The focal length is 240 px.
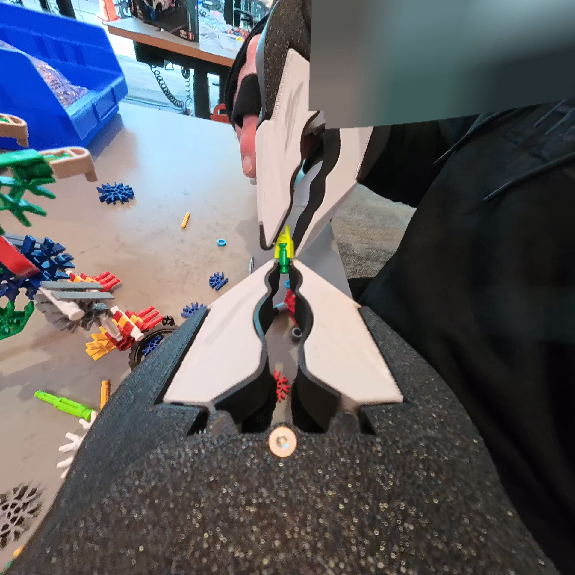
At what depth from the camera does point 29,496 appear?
0.403 feet

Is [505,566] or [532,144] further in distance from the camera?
[532,144]

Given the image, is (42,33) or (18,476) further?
(42,33)

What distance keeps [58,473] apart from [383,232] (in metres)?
1.821

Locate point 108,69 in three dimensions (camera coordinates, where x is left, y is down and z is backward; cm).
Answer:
(28.7, -34.9, -38.6)

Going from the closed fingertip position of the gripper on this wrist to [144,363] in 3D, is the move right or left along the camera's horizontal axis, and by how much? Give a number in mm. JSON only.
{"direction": "left", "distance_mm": 43}

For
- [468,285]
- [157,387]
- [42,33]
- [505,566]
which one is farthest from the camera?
[42,33]

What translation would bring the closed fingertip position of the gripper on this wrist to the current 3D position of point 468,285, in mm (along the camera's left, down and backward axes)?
(-139, 14, -34)

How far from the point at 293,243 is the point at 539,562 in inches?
5.31

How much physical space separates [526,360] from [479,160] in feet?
0.603

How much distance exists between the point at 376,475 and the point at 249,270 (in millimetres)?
218

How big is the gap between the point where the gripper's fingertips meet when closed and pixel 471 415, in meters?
0.162

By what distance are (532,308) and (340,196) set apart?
142mm

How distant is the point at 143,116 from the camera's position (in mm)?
432

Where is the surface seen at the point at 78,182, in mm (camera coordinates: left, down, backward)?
(247, -124, -285)

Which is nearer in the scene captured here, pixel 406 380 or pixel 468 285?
pixel 406 380

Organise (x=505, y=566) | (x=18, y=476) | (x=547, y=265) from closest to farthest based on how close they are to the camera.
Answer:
(x=505, y=566), (x=18, y=476), (x=547, y=265)

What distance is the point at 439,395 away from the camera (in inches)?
2.52

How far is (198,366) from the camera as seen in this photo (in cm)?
7.2

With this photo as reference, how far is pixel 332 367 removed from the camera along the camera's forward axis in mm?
72

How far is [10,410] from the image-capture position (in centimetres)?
14.3

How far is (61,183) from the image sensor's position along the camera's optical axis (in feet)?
0.909

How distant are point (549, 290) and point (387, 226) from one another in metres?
1.755

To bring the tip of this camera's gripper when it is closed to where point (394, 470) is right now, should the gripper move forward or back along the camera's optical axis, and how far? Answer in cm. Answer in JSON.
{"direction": "back", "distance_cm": 10.5}

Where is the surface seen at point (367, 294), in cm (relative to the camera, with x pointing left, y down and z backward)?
(-9.2, 0.8, -27.7)

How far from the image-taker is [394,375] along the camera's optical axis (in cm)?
6.9

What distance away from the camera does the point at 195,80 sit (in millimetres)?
1265
